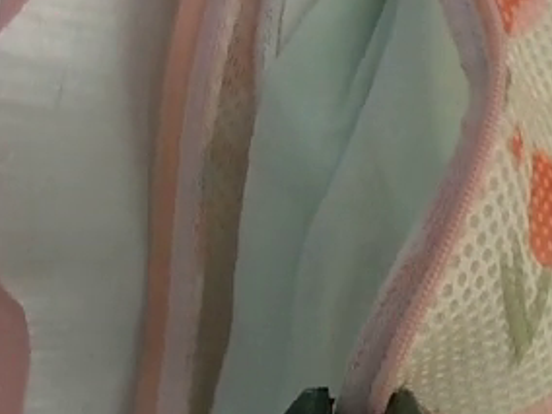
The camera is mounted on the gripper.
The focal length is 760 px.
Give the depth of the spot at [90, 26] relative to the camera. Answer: Roughly 18.3cm from the viewpoint.
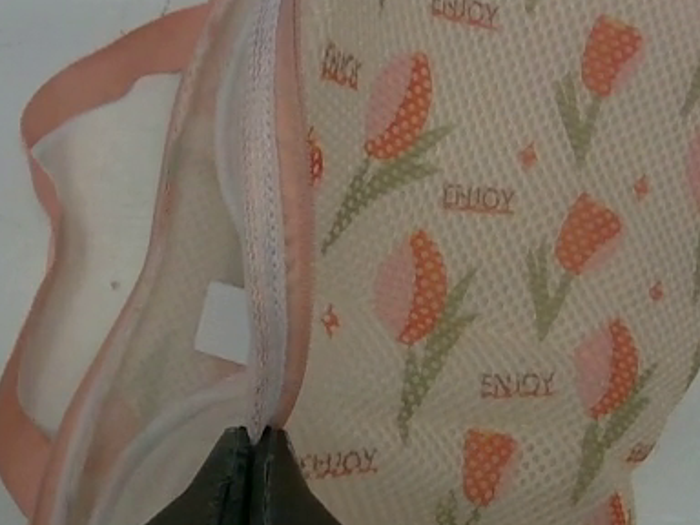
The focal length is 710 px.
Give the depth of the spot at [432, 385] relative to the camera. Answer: Roughly 20.4cm from the viewpoint.
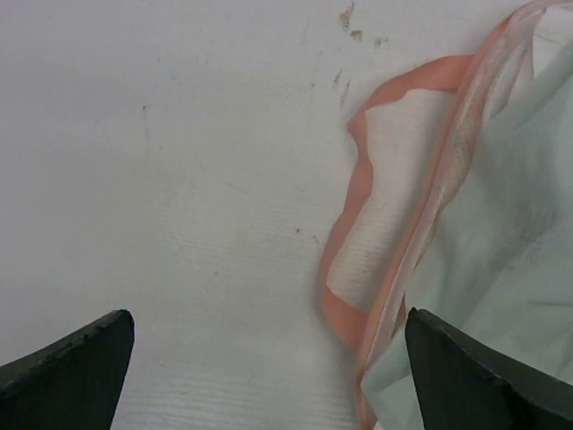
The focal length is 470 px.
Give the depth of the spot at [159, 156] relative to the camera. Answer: Roughly 29.8cm from the viewpoint.
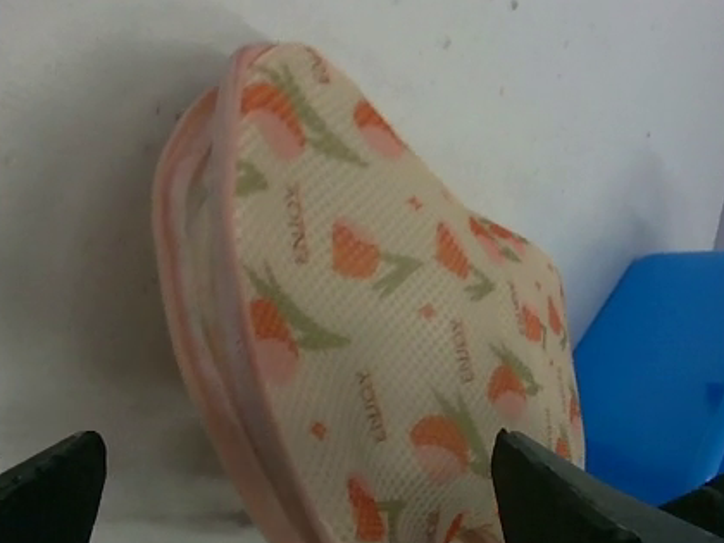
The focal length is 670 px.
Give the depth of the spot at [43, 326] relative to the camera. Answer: Roughly 20.0cm from the viewpoint.
